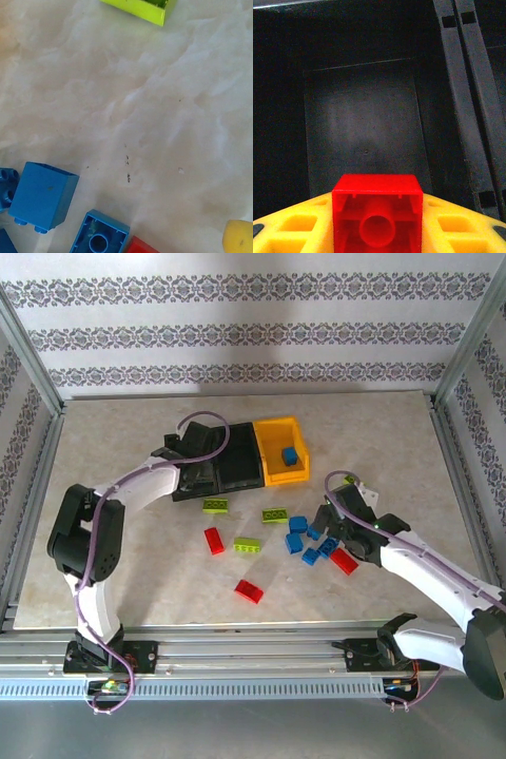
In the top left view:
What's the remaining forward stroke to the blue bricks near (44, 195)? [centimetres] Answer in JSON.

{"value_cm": 5.7}

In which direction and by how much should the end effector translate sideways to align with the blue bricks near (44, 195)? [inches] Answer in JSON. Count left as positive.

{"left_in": 1.7}

